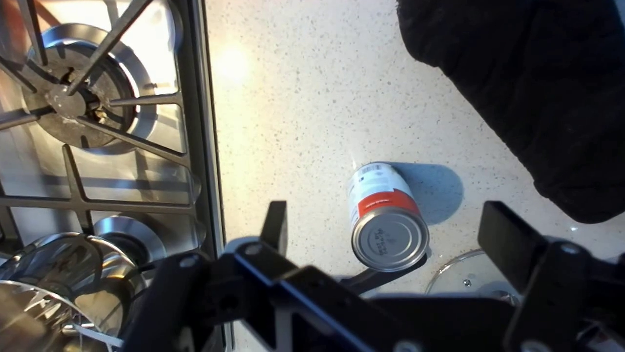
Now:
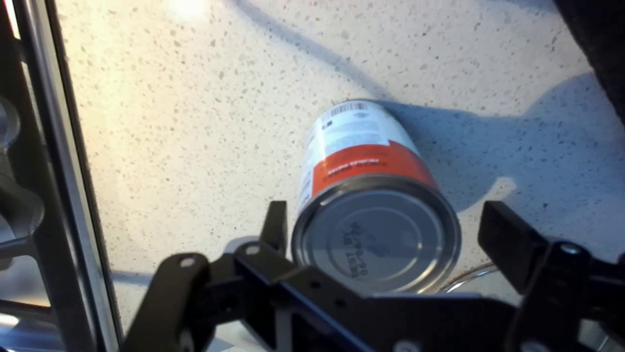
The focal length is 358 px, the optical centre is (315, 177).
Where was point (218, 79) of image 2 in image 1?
[298, 156]
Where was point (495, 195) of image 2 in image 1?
[462, 210]
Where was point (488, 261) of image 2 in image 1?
[466, 251]
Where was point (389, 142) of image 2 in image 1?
[394, 189]
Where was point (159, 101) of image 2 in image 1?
[266, 169]
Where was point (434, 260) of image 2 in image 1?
[418, 245]
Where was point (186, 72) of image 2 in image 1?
[281, 153]
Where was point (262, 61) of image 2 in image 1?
[323, 145]
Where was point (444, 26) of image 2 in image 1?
[420, 122]
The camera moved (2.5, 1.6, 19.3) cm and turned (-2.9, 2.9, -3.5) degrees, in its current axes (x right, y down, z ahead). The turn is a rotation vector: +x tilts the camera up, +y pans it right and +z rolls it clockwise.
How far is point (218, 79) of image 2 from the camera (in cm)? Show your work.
Match in image 1: (298, 156)
Lens distortion: small
Without the rotation = (298, 156) rotated by (2.9, -2.9, 3.5) degrees = (282, 136)
Disparity in x = 282 - 218 = 64 px
Pixels from centre = 282 - 315 = -33 px
Depth = (focal length × move right - pixels from centre × move ahead) / disparity = (358 × 2.5 - (-33) × 19.3) / 64 = (895 - (-636.9)) / 64 = 1531.9 / 64 = 23.9 cm
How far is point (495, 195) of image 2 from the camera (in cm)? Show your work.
Match in image 1: (462, 210)
Lens distortion: small
Without the rotation = (462, 210) rotated by (2.9, -2.9, 3.5) degrees = (439, 200)
Disparity in x = 439 - 495 = -56 px
Pixels from centre = 439 - 315 = 124 px
Depth = (focal length × move right - pixels from centre × move ahead) / disparity = (358 × 2.5 - 124 × 19.3) / (-56) = (895 - 2393.2) / (-56) = -1498.2 / (-56) = 26.8 cm
